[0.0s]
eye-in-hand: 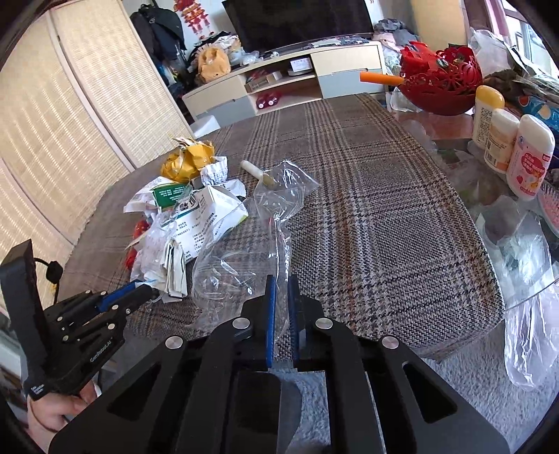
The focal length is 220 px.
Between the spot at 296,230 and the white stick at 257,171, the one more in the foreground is the spot at 296,230.
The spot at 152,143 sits 875 mm from the camera.
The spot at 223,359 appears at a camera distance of 58 mm.
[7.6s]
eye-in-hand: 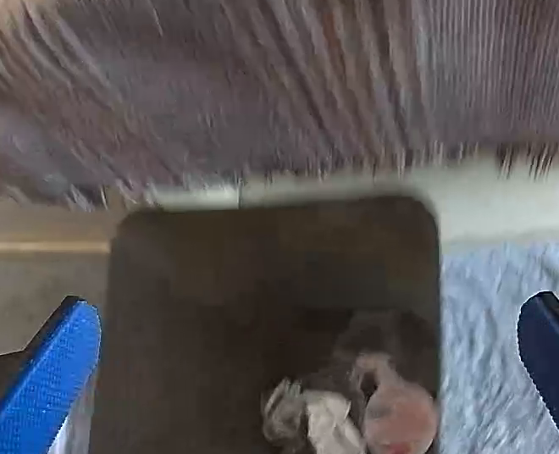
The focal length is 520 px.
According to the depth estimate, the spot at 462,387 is 420 mm from the camera.
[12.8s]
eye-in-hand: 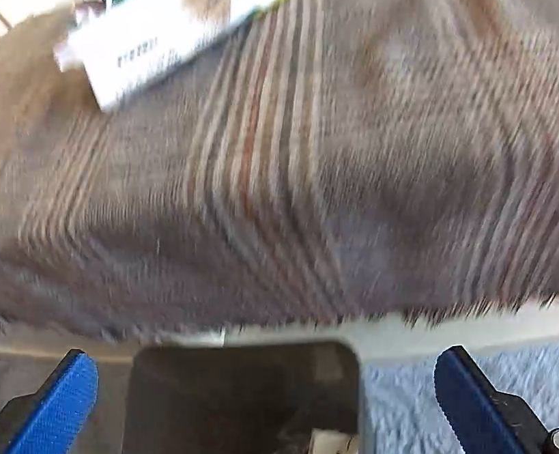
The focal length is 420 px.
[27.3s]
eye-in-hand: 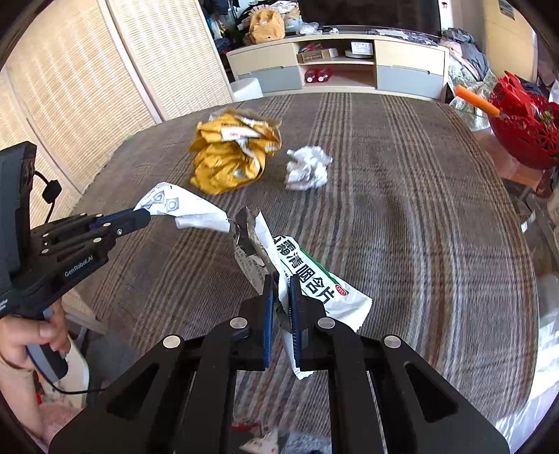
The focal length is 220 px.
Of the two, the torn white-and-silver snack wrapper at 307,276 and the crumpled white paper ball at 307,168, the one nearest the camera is the torn white-and-silver snack wrapper.
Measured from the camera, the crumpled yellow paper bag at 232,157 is 229 mm away.
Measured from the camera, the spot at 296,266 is 131 mm away.
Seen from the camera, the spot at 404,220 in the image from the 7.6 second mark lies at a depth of 248 mm.
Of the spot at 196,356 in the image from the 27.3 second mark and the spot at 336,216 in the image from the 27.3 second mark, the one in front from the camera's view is the spot at 196,356 in the image from the 27.3 second mark.
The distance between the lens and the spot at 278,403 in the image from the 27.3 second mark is 118 mm.
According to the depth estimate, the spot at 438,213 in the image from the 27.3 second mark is 173 mm from the camera.
